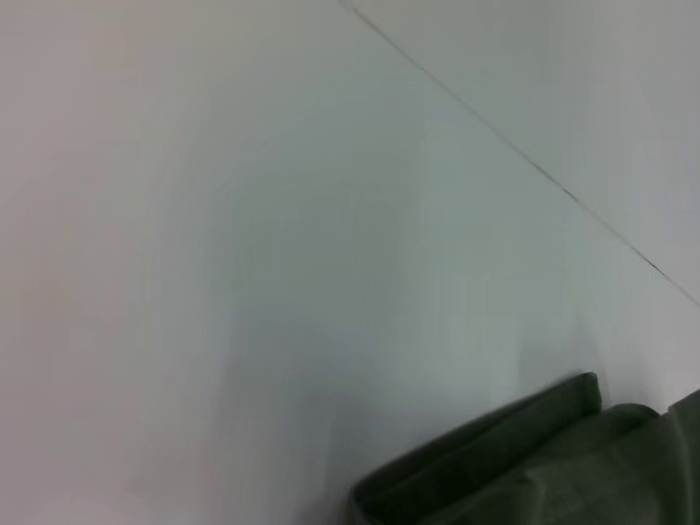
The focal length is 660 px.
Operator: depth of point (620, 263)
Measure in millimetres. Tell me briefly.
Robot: I'd estimate 439 millimeters.
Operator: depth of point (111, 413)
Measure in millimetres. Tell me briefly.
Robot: I'd estimate 178 millimeters.
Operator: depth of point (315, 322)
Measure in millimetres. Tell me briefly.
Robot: I'd estimate 238 millimeters.
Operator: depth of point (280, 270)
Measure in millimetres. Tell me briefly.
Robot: I'd estimate 234 millimeters.
